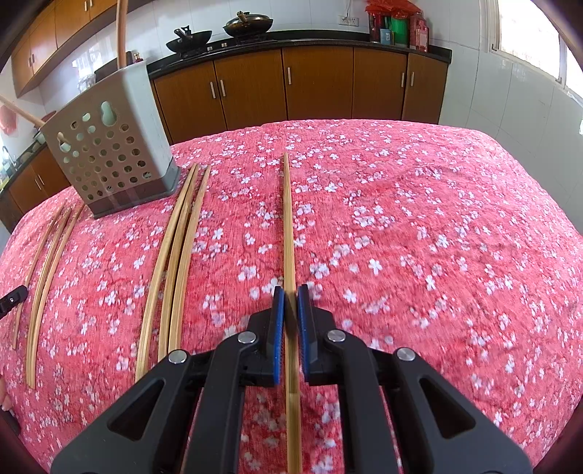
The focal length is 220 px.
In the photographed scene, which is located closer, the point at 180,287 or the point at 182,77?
the point at 180,287

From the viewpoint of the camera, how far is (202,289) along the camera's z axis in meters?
0.138

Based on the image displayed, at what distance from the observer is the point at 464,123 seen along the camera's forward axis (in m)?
1.044

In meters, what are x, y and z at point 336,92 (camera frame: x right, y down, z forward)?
(0.278, -0.880, 1.149)

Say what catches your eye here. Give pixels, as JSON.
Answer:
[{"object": "window", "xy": [528, 37]}, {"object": "dark countertop", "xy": [328, 38]}]

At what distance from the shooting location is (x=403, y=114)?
4.171ft

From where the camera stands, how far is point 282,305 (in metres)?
0.104

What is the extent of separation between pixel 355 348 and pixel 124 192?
0.839ft

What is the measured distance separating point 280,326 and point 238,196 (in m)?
0.139

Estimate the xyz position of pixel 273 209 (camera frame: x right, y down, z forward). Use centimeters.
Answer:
(-1.5, -2.3, 18.3)

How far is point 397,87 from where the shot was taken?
1.115 meters

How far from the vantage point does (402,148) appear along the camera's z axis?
0.249 m

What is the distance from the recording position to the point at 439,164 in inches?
9.04

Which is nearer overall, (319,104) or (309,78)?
(309,78)

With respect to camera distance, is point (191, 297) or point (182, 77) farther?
point (182, 77)

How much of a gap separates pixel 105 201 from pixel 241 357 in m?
0.250

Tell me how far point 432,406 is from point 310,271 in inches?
4.20

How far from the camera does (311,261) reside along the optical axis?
146 millimetres
